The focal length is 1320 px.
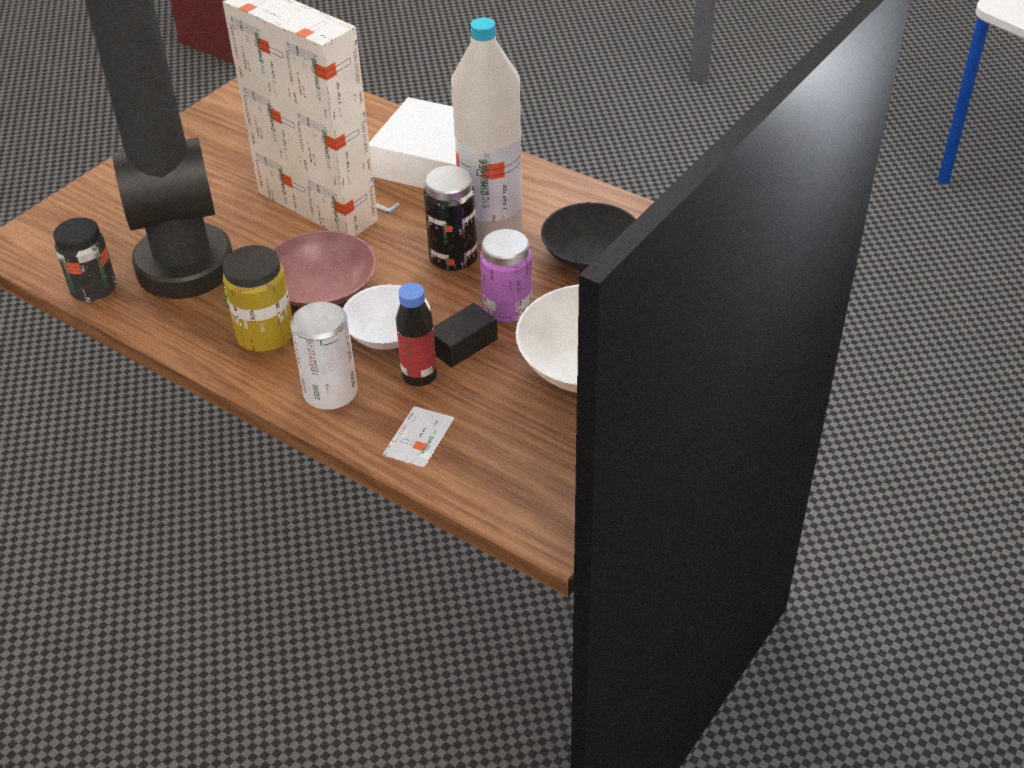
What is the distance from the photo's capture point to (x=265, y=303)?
5.277 ft

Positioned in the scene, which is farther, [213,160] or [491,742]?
[491,742]

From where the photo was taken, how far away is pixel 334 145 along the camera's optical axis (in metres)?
1.72

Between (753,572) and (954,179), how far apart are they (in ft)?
5.24

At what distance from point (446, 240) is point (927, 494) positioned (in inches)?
46.96

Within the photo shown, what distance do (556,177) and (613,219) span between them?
155 millimetres

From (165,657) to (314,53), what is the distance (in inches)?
43.85

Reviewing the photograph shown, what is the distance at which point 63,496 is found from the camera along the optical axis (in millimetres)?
2502

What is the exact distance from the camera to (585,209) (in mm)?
1816

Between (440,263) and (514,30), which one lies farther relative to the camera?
(514,30)

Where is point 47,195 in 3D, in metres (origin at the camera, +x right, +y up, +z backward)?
(-1.128, 0.458, -3.204)

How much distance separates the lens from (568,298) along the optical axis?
1.67 metres

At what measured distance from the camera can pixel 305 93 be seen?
169.6 cm

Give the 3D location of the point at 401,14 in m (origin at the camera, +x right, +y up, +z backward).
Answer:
(-0.319, 1.066, -3.805)

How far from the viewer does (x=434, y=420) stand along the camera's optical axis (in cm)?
157.2

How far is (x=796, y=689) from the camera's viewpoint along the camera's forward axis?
2.16 metres

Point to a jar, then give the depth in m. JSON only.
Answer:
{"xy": [84, 259], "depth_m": 1.691}

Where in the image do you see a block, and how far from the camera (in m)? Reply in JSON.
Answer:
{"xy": [464, 334], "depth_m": 1.628}

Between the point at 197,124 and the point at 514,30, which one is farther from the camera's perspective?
the point at 514,30
